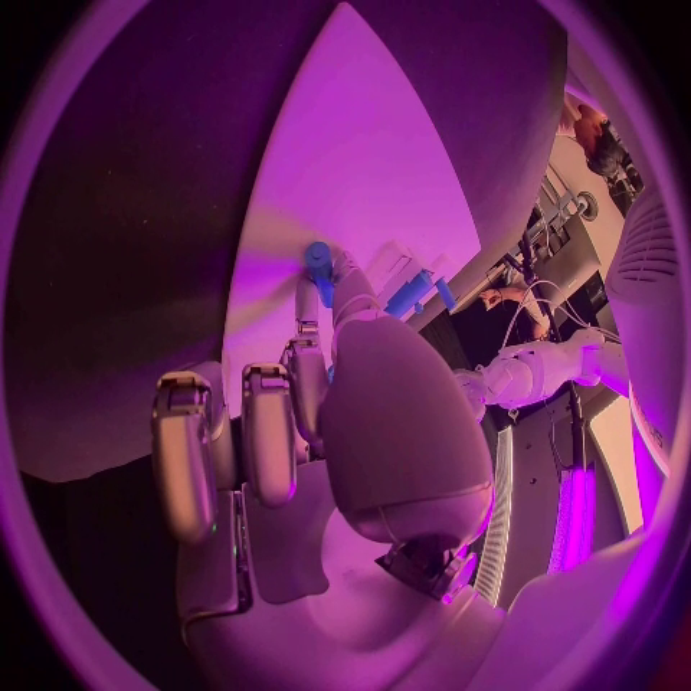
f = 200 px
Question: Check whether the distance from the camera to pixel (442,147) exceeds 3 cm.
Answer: Yes.

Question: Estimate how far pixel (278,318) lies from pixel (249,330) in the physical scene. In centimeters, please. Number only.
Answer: 2.3

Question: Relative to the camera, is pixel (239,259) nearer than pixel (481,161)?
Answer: Yes.

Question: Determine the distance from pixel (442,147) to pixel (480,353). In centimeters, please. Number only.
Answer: 303.9

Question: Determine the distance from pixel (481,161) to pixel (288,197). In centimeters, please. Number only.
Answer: 15.7

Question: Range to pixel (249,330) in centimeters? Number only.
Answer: 13.5

